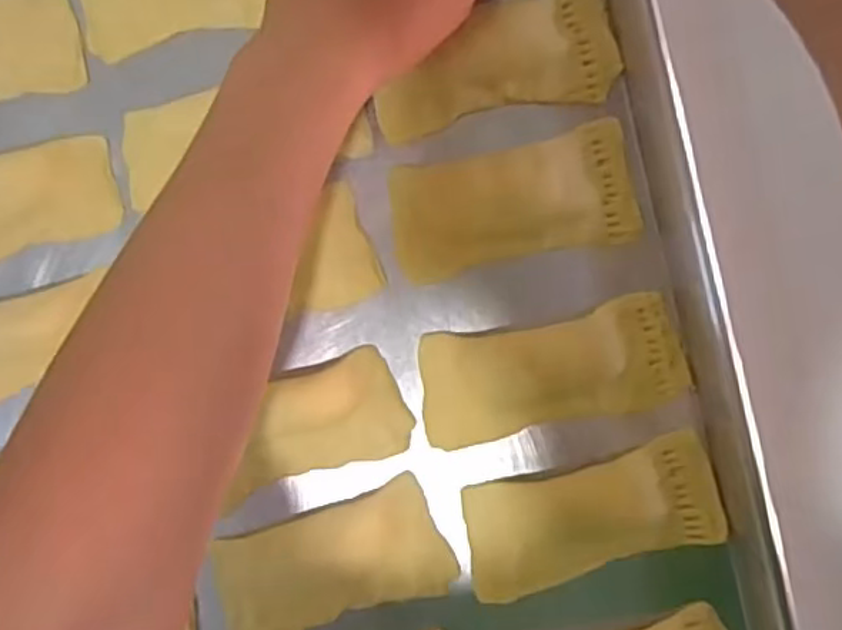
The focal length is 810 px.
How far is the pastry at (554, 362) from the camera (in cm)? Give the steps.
Edge pixels: (423, 396), (681, 344)
Actual span ~ 12.3 cm
Apparent span = sqrt((681 - 423)**2 + (396 - 344)**2) = 263 px
Depth = focal length * actual span / apparent span = 810 * 12.3 / 263 = 37.9 cm
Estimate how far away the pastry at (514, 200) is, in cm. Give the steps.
Edge pixels: (394, 228), (631, 177)
Actual span ~ 11.3 cm
Apparent span = sqrt((631 - 394)**2 + (228 - 177)**2) = 242 px
Depth = focal length * actual span / apparent span = 810 * 11.3 / 242 = 37.8 cm
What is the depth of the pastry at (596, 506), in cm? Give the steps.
Edge pixels: (470, 551), (715, 484)
Actual span ~ 11.9 cm
Apparent span = sqrt((715 - 470)**2 + (551 - 484)**2) = 254 px
Depth = focal length * actual span / apparent span = 810 * 11.9 / 254 = 37.9 cm
